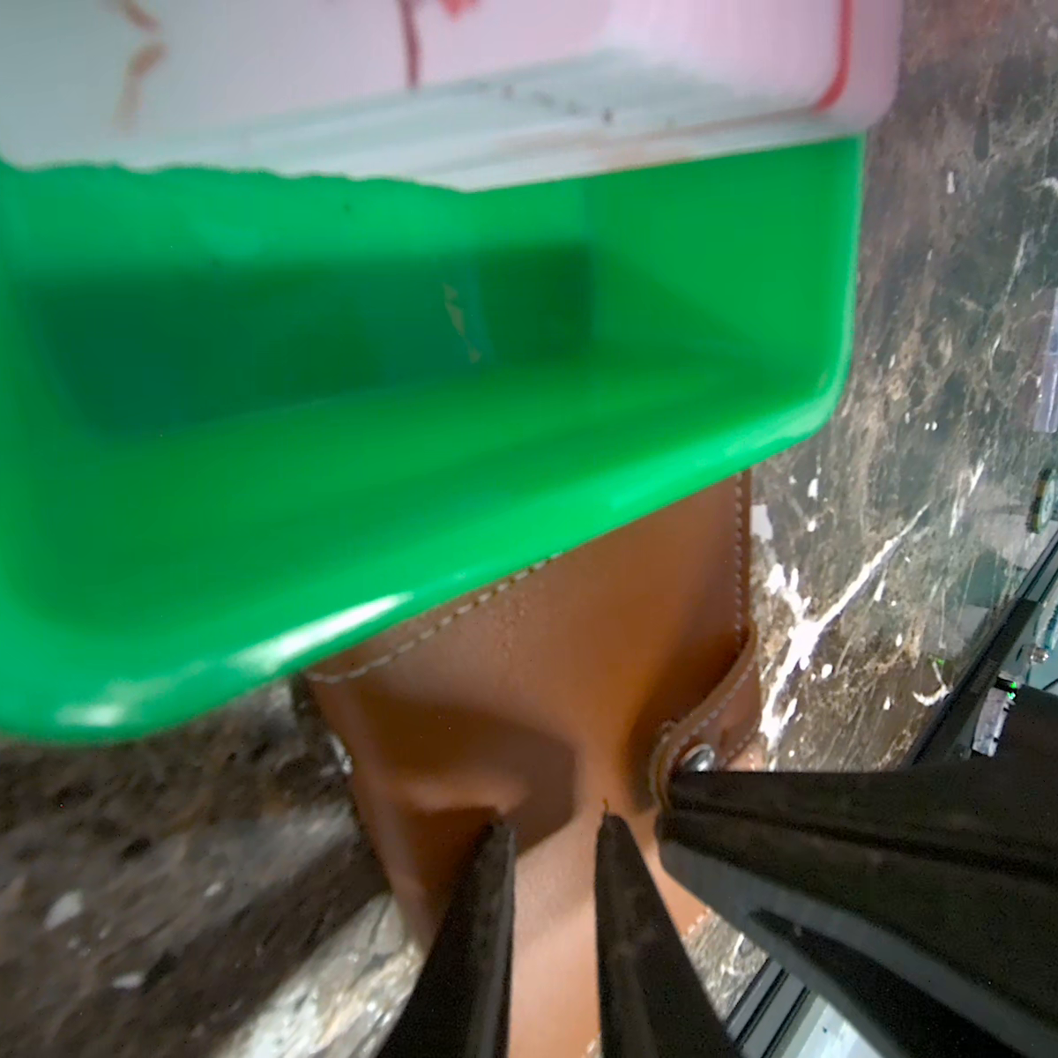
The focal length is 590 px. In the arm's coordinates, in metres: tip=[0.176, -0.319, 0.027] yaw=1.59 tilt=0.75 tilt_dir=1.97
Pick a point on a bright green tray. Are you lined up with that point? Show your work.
Bright green tray: at (150, 428)
Spot straight below the gripper: (532, 845)
Gap right in the image ≈ -0.042 m
Gap up in the image ≈ 0.065 m
Image right, in the arm's axes = (cos(yaw), sin(yaw)) = (cos(1.59), sin(1.59)) = (-0.019, 1.000)
Image up, in the arm's axes = (-sin(yaw), cos(yaw)) = (-1.000, -0.019)
Move = gap right · image right + gap up · image up = -0.042 · (-0.019, 1.000) + 0.065 · (-1.000, -0.019) = (-0.064, -0.043) m
New position = tip + move = (0.176, -0.319) + (-0.064, -0.043) = (0.112, -0.362) m
Distance to move = √((-0.064)² + (-0.043)²) = 0.077 m
Lined up (within 0.02 m)? 0.077 ≥ 0.02, so no
